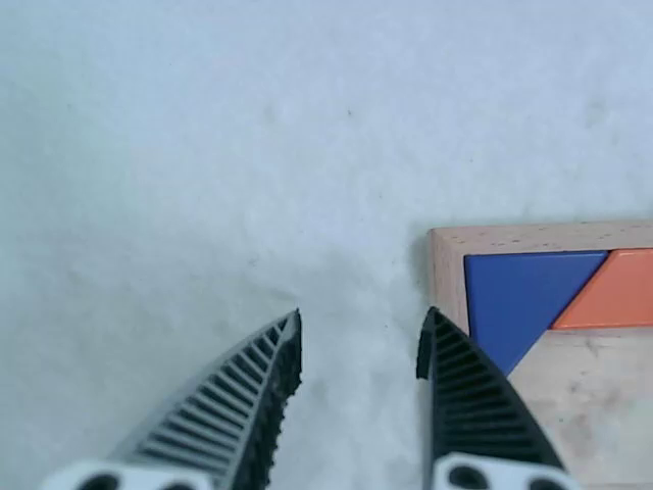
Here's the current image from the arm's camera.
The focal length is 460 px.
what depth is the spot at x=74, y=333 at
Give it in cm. Roughly 14.6 centimetres from the viewpoint.
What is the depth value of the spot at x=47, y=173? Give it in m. 0.150 metres from the camera.
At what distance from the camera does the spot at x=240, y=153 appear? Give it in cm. I'd estimate 15.2 centimetres.
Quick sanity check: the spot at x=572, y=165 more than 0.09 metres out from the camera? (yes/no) yes
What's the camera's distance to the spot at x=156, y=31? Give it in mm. Estimated at 156 millimetres.
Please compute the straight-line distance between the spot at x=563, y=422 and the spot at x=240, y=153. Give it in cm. I get 13.3 centimetres.
